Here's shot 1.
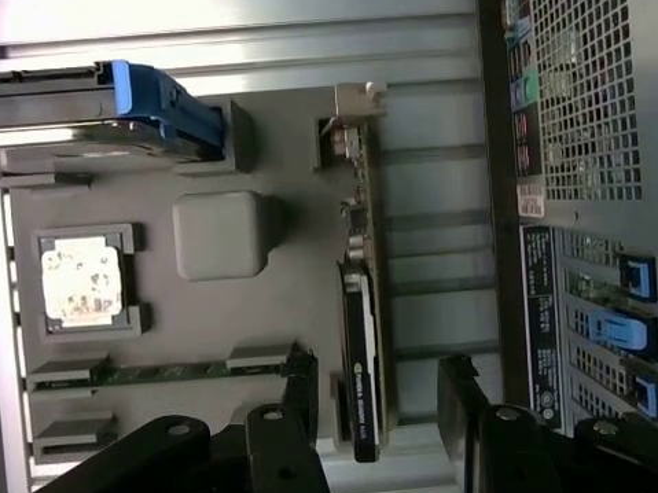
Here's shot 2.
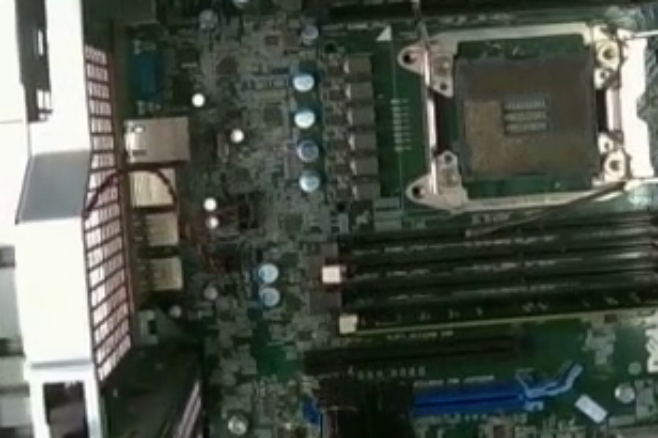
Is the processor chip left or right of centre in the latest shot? right
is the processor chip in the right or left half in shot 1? left
